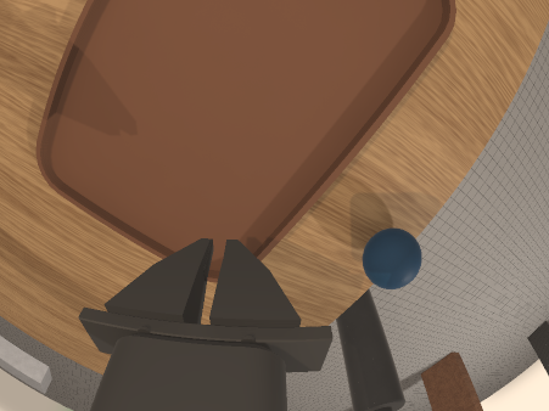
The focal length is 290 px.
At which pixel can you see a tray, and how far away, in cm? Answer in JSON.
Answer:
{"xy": [236, 67], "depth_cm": 13.9}

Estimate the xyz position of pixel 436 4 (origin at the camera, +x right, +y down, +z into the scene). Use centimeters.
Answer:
(9.8, -11.5, 11.9)

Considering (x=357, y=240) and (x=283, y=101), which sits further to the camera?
(x=357, y=240)

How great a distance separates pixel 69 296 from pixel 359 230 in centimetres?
28.9

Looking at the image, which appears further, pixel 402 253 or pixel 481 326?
pixel 481 326

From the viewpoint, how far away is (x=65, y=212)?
18.4 cm

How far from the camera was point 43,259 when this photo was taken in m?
0.211

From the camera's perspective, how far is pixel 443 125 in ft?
0.526

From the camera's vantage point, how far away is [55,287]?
0.231 meters

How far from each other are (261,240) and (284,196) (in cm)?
3.7

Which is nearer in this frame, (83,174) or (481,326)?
(83,174)

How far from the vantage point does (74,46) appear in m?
0.118

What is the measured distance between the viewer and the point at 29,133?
0.491 ft

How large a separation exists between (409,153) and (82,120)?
8.40 inches

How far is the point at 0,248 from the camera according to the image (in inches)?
8.12

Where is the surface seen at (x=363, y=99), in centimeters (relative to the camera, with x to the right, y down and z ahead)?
(5.1, -6.0, 14.9)

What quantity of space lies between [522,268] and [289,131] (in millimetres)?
1759

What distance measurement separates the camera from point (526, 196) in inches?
36.09

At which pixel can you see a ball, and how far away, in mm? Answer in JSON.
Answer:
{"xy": [392, 258], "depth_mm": 166}
